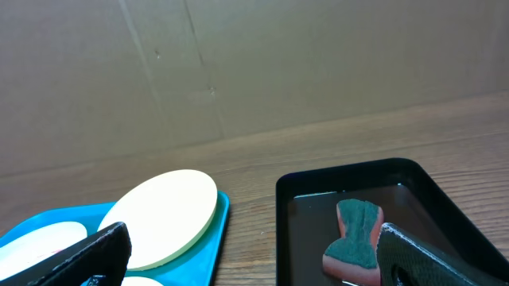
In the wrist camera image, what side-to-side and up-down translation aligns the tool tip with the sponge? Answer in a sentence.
Move 9.2 centimetres right and 13.3 centimetres down to align with the sponge.

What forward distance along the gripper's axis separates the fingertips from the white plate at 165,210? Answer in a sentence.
The white plate at 165,210 is 25.9 centimetres ahead.

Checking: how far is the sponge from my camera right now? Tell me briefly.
About 24.5 centimetres from the camera.

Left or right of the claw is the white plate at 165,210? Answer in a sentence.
I'm going with left.

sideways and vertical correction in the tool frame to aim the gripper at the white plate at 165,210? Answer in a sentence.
In the end effector's frame, pointing the fingers straight at the white plate at 165,210 calls for a shift of 14.2 centimetres left and 20.1 centimetres down.

